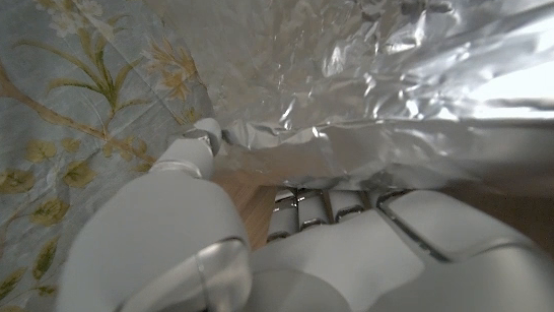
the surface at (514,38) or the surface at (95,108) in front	the surface at (514,38)
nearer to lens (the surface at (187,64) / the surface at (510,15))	the surface at (510,15)
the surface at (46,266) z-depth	27.5 centimetres
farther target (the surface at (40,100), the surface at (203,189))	the surface at (40,100)
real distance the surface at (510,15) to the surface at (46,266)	43.8 centimetres
